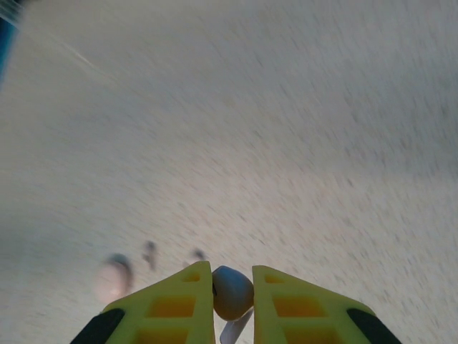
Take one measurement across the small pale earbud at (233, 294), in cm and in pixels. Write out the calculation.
Physical size ≈ 1.6 cm
Edge pixels: (233, 269), (233, 320)
Size in pixels = 320 − 269 = 51 px
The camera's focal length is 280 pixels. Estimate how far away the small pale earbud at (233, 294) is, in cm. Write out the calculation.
Depth = focal length × physical size ÷ size in pixels = 280 × 1.6 ÷ 51 = 8.8 cm
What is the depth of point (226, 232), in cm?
30.7
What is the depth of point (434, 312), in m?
0.219
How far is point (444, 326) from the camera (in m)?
0.214
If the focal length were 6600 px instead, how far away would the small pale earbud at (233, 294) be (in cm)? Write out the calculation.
Depth = focal length × physical size ÷ size in pixels = 6600 × 1.6 ÷ 51 = 207.1 cm
